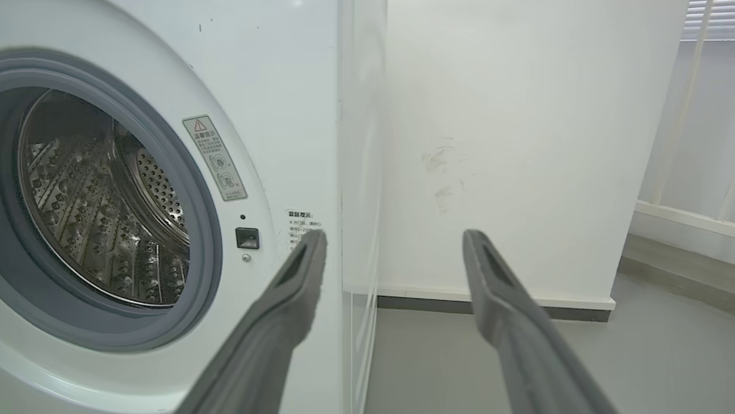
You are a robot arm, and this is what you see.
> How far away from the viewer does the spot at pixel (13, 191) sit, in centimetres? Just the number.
47.0
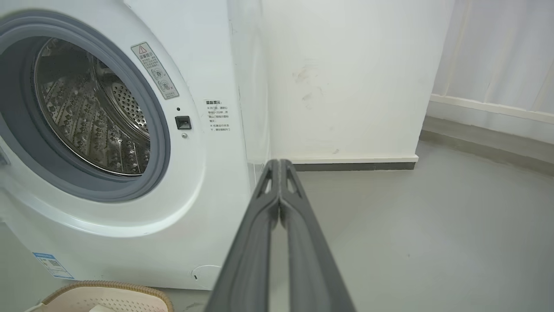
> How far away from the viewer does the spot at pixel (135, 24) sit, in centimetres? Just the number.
27.8
